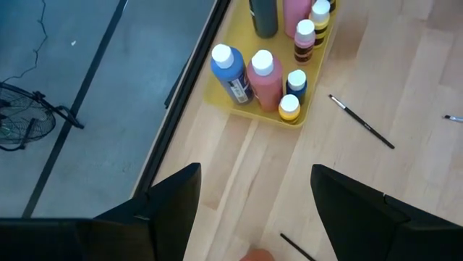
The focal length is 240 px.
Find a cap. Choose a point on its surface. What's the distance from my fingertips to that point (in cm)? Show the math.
Where the fingertips would meet: at (255, 173), depth ≈ 11.0 cm
Cap: at (222, 54), depth ≈ 31.8 cm
Ahead = object depth − fingertip depth = 31.8 − 11.0 = 20.8 cm
Right of the fingertips ≈ -2.5 cm
Down from the fingertips ≈ -12.5 cm
Straight-line distance = √(ahead² + right² + down²) = √(20.8² + (-2.5)² + (-12.5)²) = 24.4 cm
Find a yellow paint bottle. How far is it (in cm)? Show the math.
Location: (290, 107)
Edge pixels: (278, 109), (299, 109)
Apparent span = 299 − 278 = 21 px
True span ≈ 3.1 cm
Depth = focal length × true span ÷ apparent span = 240 × 3.1 ÷ 21 = 35.4 cm
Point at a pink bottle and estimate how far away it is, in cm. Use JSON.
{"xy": [264, 69], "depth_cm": 30.7}
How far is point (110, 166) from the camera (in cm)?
148.6
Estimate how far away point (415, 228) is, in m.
0.054
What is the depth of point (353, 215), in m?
0.074
